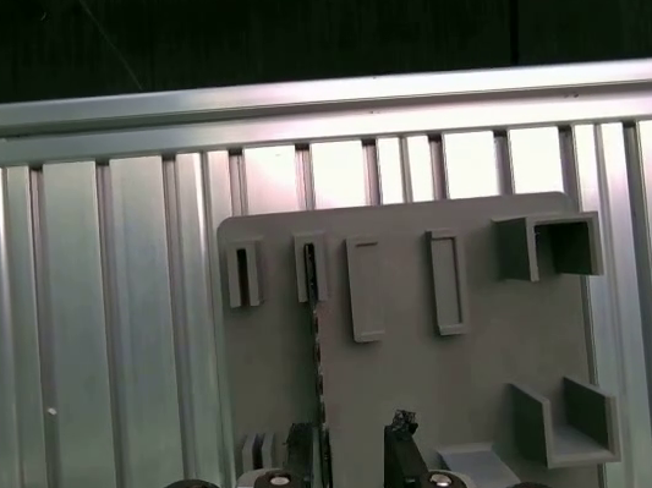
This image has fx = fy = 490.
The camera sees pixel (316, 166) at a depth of 28.6 centimeters.
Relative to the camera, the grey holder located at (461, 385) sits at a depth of 28.3 centimeters.
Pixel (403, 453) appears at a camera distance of 12.9 centimeters.
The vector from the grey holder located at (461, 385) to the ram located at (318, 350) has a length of 8.6 centimeters.
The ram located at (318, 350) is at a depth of 27.1 centimeters.
